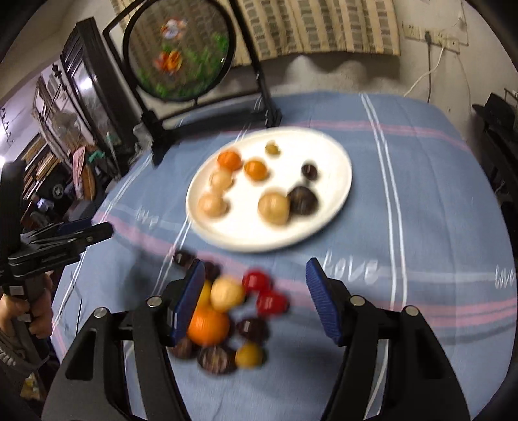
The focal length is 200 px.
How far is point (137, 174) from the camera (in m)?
0.497
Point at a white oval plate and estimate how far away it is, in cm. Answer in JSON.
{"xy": [242, 230], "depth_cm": 27.1}
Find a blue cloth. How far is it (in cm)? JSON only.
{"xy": [418, 234], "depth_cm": 17.9}
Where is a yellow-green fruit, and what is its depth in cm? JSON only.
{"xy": [249, 356], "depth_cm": 15.3}
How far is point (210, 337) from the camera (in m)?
0.166
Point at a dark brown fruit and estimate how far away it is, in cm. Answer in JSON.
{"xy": [303, 199], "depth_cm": 24.1}
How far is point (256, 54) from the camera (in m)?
0.300
